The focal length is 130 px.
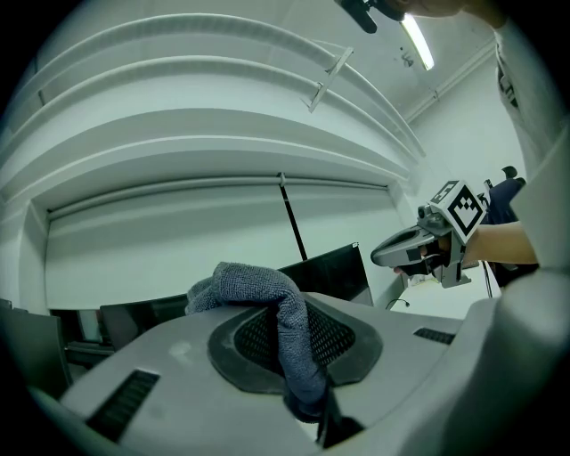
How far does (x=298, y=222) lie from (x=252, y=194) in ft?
1.079

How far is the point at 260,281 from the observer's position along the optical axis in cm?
8.0

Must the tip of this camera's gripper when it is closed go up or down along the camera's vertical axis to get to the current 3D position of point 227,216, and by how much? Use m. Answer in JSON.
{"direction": "up", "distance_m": 0.109}

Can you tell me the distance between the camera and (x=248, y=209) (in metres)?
0.729

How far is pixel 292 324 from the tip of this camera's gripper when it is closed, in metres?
0.038

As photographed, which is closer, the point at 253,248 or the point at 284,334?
the point at 284,334

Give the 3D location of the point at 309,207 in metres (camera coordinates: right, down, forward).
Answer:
(0.159, -0.135, 0.915)

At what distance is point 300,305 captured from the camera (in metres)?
0.077

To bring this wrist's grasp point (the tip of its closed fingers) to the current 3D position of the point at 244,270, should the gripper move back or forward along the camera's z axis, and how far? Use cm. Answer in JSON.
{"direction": "back", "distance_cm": 2.4}

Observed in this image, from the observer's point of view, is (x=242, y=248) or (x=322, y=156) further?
(x=322, y=156)

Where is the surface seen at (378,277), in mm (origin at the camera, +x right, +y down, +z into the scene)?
(777, 424, 977)

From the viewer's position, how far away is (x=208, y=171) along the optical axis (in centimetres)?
63.6

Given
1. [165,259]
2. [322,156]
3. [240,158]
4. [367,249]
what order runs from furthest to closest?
[367,249]
[322,156]
[240,158]
[165,259]

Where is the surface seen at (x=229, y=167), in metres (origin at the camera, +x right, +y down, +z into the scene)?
(-0.312, -0.327, 0.669)

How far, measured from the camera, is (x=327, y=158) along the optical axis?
868 millimetres

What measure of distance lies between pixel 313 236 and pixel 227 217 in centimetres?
52.0

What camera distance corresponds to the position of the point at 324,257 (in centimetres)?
31.3

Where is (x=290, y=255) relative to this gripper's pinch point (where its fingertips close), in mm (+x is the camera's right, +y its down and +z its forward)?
(16, 101, 630)

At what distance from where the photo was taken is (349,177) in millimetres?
1174

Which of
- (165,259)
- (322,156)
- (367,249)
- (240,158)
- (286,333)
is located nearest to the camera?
(286,333)

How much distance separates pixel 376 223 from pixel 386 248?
4.213ft

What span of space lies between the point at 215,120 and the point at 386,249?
2.878 ft

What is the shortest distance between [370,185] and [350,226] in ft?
2.681

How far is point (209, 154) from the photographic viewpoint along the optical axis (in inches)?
21.34

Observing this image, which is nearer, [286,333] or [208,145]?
[286,333]

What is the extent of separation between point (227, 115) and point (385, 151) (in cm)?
187.3

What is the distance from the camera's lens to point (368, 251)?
1025 millimetres
